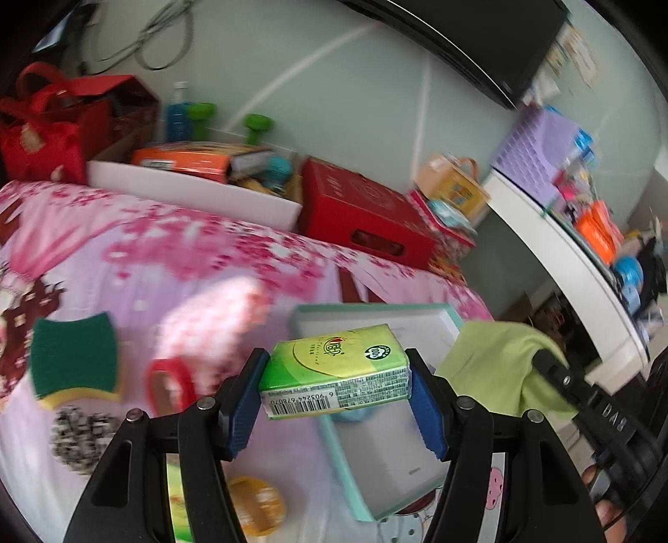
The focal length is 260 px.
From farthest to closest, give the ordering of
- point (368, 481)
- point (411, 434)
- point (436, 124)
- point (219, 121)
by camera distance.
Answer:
point (436, 124) → point (219, 121) → point (411, 434) → point (368, 481)

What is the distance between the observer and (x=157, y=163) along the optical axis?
331 mm

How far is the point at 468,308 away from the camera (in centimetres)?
50.1

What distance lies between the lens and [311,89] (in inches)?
19.59

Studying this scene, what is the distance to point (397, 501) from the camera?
179 mm

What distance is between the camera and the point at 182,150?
0.340 metres

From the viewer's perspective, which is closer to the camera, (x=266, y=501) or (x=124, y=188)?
(x=266, y=501)

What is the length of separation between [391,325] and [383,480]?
0.212 metres

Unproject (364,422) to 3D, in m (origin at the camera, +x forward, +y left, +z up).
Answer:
(0.236, -0.032, -0.138)

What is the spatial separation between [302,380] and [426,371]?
4.8 cm

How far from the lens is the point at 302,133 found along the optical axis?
23.01 inches

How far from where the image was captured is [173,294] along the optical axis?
236mm

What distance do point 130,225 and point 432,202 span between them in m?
0.702

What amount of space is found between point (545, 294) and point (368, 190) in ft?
5.240

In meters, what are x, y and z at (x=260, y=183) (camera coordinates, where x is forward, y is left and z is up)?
(0.494, 0.152, 0.218)

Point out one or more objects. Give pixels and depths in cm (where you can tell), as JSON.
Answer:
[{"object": "white shelf", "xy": [576, 259]}, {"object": "leopard scrunchie", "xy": [79, 435]}, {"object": "green sponge", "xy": [73, 359]}, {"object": "red bag", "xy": [46, 134]}, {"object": "pink fluffy cloth", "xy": [213, 318], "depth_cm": 16.4}, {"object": "red tape roll", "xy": [169, 384]}]

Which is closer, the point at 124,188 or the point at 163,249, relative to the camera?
the point at 163,249

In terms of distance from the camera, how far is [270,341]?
0.852ft
